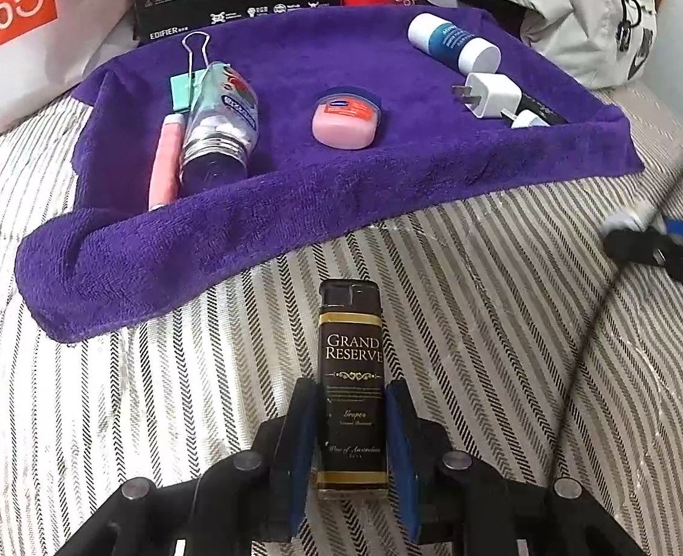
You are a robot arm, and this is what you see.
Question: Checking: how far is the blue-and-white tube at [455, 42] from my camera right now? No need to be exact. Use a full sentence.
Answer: The blue-and-white tube at [455, 42] sits 231 mm from the camera.

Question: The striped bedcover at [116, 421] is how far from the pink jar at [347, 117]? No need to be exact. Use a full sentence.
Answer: Between the pink jar at [347, 117] and the striped bedcover at [116, 421], the distance is 174 mm.

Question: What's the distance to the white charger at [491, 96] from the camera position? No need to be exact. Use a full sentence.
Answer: Looking through the camera, the white charger at [491, 96] is about 200 mm away.

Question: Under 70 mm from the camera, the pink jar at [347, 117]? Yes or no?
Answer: No.

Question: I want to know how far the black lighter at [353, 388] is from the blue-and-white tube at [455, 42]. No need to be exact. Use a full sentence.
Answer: A straight line from the black lighter at [353, 388] to the blue-and-white tube at [455, 42] would be 259 mm long.

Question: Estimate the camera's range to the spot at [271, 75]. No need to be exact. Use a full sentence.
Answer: The spot at [271, 75] has a depth from the camera of 235 mm.

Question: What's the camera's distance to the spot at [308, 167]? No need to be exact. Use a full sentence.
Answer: The distance from the camera to the spot at [308, 167] is 135 mm.

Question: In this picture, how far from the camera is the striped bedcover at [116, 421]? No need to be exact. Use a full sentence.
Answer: The distance between the lens and the striped bedcover at [116, 421] is 114 mm.

